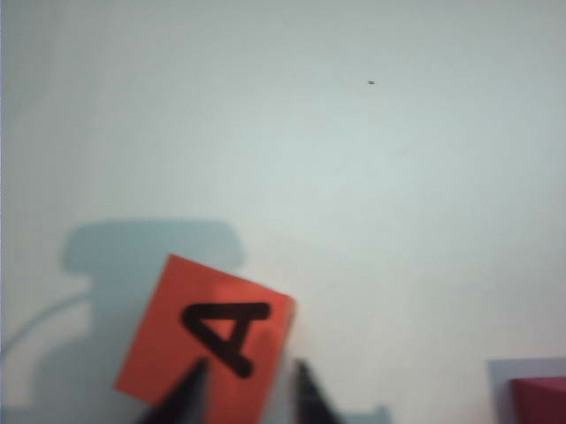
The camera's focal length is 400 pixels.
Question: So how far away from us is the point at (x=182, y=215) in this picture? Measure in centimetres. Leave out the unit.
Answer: 20.4

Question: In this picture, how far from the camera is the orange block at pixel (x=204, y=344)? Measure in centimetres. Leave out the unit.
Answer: 13.9

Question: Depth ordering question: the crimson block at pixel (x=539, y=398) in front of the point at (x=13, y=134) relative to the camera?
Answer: Yes

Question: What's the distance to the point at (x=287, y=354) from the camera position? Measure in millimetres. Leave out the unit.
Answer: 185

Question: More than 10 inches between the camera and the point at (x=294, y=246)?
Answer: No

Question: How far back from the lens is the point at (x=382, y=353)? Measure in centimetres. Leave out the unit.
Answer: 18.5

